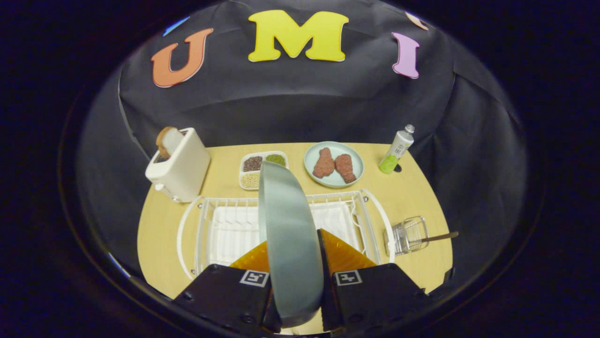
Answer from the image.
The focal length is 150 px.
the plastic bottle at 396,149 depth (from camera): 0.420 metres
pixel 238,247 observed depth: 0.309 metres
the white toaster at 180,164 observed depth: 0.299 metres
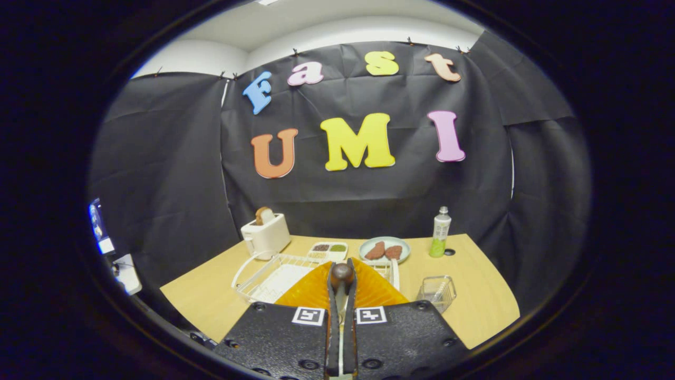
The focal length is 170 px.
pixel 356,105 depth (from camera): 0.771 metres
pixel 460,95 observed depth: 0.602 metres
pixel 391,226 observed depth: 0.846 metres
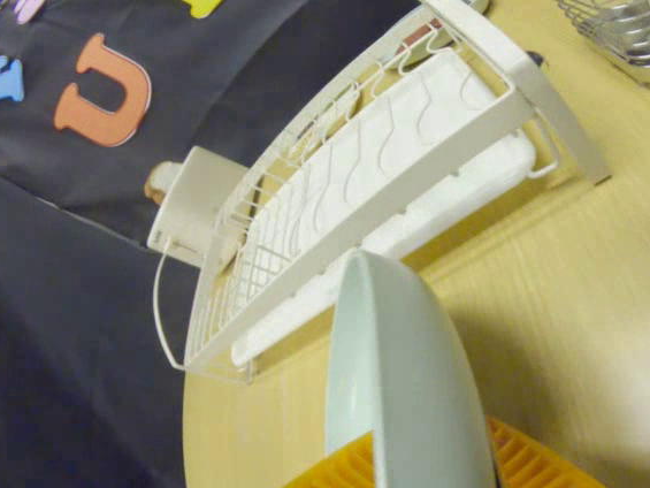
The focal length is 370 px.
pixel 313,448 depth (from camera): 0.261 metres
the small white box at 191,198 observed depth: 0.584 metres
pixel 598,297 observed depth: 0.134 metres
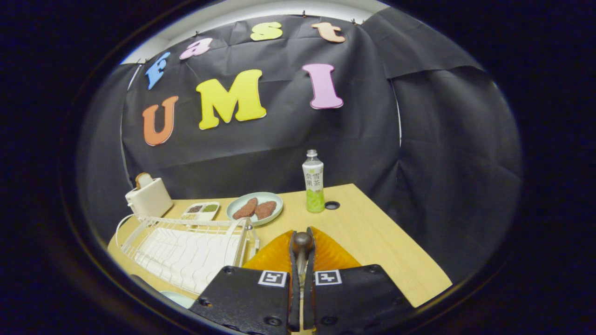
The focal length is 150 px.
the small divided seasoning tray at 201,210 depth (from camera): 0.478 metres
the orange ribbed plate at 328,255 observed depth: 0.091 metres
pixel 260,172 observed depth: 0.700 metres
